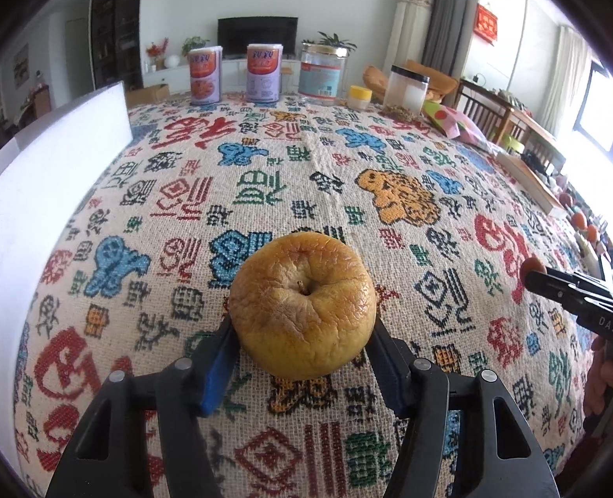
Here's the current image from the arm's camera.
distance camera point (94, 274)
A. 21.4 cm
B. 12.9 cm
B
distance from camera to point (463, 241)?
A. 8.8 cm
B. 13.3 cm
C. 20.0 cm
C
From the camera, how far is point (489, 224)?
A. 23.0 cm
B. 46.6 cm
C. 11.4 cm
A
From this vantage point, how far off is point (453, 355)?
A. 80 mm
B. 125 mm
B
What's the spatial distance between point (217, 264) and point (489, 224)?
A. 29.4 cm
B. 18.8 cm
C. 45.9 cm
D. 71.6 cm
A
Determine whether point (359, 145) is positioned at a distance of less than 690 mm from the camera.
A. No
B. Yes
B
